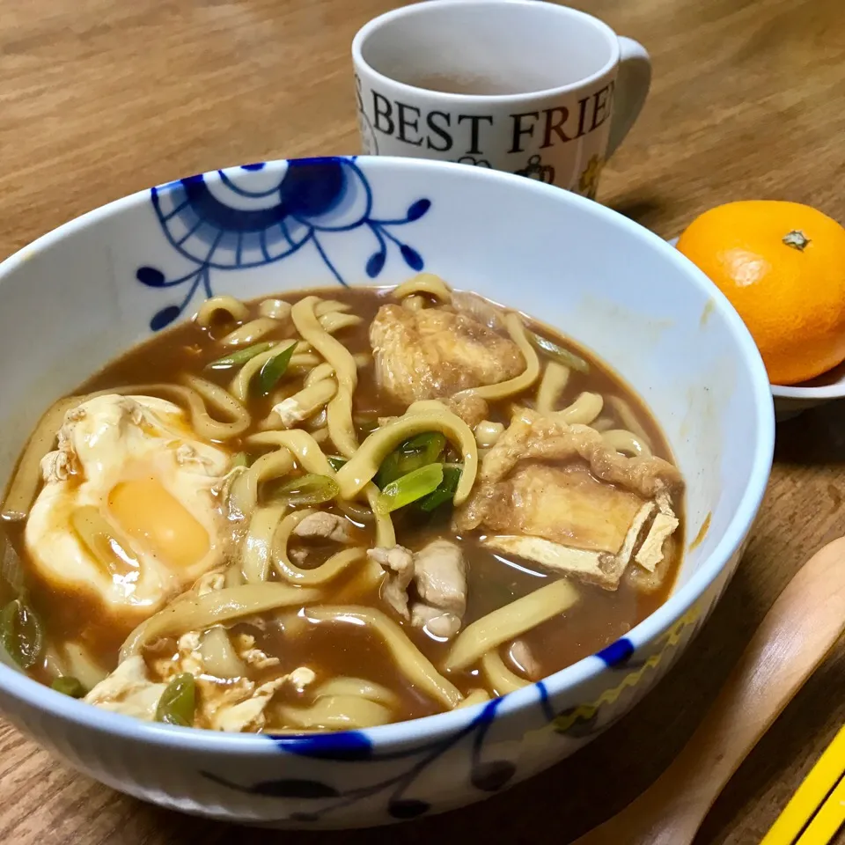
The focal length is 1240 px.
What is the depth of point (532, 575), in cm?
29.9
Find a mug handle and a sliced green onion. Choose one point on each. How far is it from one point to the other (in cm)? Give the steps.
Mug handle: at (628, 89), depth ≈ 40.3 cm
Sliced green onion: at (410, 457), depth ≈ 32.2 cm
Difference across the image ≈ 13.6 cm
Depth difference = 40.3 − 32.2 = 8.1 cm
Distance = √(difference across the image² + depth difference²) = √(13.6² + 8.1²) = 15.8 cm
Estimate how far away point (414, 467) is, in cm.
31.9
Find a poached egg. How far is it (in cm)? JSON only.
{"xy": [128, 505], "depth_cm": 30.8}
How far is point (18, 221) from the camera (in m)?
0.43
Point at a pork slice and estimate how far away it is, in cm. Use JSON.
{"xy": [395, 576], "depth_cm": 29.2}
